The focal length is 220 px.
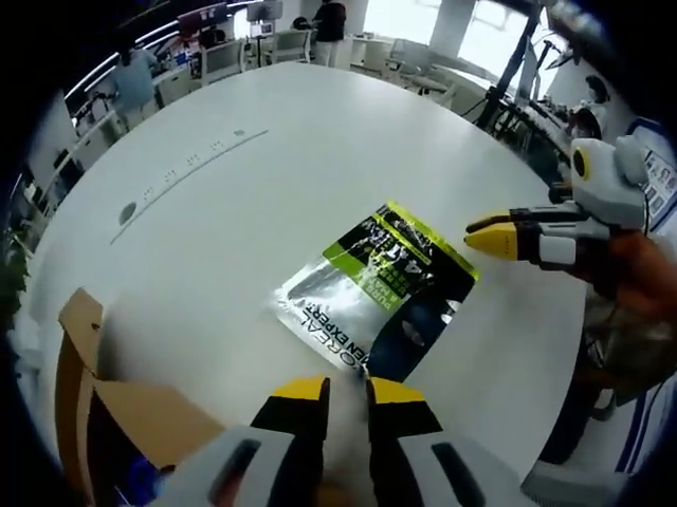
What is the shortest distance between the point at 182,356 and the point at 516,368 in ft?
0.998

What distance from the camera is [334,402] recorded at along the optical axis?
0.140 m

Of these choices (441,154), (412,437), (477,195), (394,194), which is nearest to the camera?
(412,437)

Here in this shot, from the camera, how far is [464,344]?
16.6 cm

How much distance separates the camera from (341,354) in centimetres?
15.5

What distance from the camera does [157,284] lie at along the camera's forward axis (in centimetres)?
15.8

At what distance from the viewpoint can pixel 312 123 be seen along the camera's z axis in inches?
11.33

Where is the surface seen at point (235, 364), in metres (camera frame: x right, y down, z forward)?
(-0.085, 0.067, 0.142)

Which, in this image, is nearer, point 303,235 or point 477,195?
point 303,235

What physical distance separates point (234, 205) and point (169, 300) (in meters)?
0.117

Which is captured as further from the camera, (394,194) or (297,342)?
(394,194)

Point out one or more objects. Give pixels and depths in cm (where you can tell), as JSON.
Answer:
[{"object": "open brown cardboard shoe box", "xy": [116, 421]}, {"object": "round white table", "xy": [263, 168], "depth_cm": 23.1}]

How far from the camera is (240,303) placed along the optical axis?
0.533 feet

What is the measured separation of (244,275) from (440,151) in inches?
12.77

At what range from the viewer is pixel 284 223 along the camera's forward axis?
0.199 metres

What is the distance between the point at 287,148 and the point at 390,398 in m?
0.294

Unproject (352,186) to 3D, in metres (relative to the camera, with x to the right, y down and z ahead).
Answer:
(0.005, -0.096, 0.229)

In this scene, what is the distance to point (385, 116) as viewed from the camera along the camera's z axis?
0.323m
